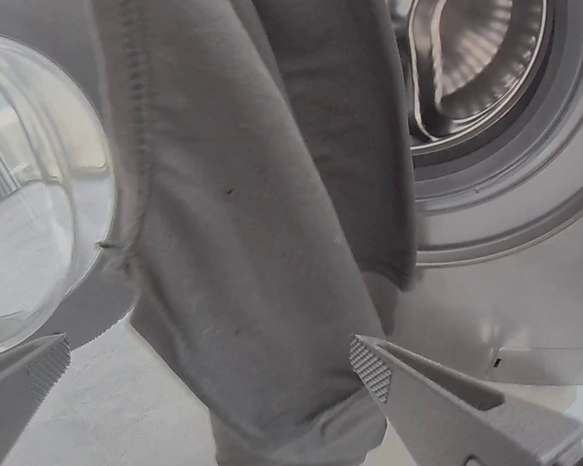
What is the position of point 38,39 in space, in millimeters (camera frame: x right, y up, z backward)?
(-208, 165, -163)

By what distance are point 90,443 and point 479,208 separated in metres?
0.668

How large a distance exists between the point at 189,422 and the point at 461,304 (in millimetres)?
437

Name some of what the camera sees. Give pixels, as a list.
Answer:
- garment (226, 205)

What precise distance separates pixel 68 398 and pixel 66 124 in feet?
1.984

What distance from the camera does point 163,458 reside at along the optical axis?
15.91 inches

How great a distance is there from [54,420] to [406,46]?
3.083ft

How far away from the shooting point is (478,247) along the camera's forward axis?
0.895 ft

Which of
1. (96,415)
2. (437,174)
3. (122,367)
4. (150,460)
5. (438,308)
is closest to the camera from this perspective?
(437,174)

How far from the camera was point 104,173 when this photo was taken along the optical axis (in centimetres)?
24.6

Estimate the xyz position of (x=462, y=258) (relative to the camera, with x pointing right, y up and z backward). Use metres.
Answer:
(0.164, -0.028, -0.287)

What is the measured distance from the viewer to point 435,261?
0.301 meters

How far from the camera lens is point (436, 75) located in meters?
0.443

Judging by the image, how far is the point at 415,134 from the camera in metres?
0.524

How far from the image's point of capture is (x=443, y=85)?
1.485ft

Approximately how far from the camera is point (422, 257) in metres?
0.305

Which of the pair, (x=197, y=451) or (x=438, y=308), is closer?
(x=438, y=308)

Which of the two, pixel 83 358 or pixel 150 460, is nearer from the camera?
pixel 150 460
